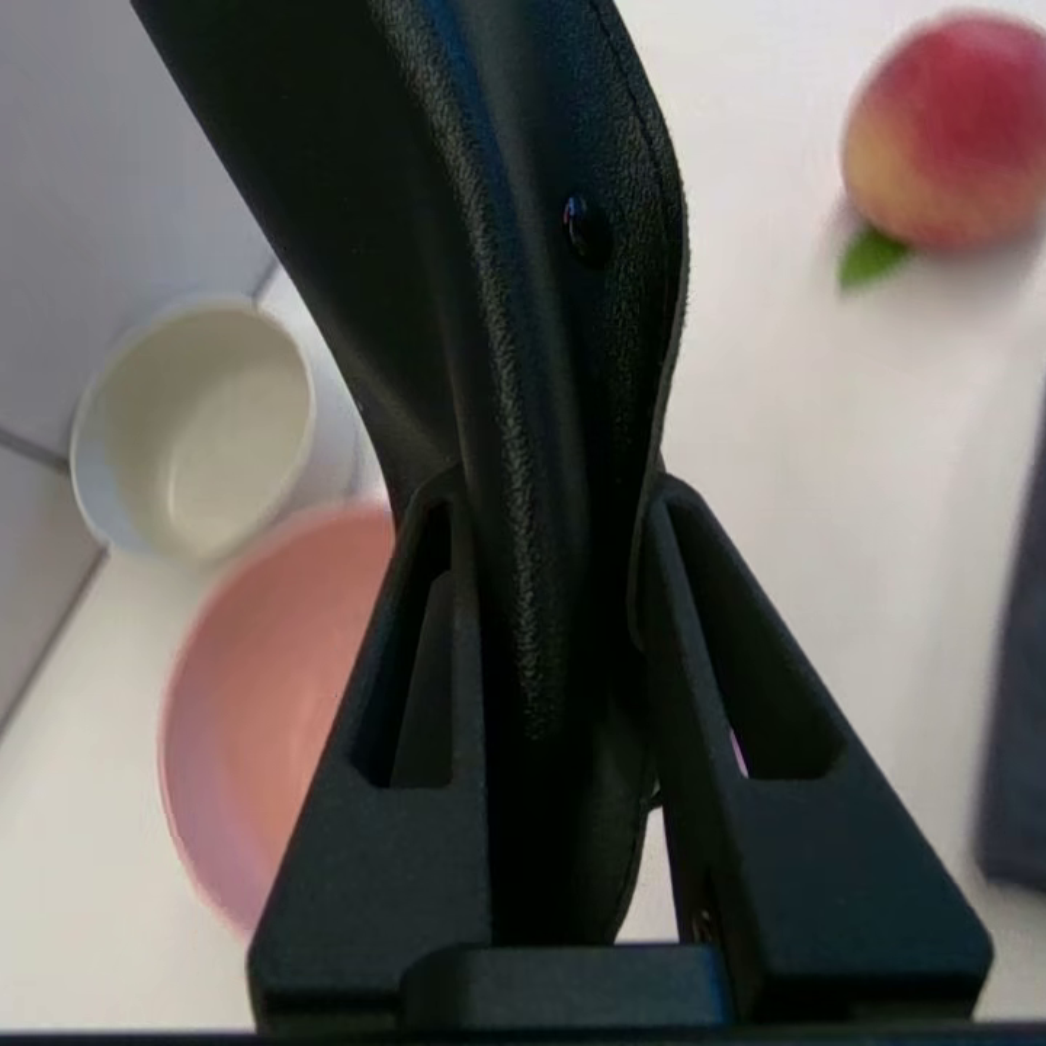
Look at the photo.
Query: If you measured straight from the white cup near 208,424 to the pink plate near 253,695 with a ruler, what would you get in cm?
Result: 15.3
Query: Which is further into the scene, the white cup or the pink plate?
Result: white cup
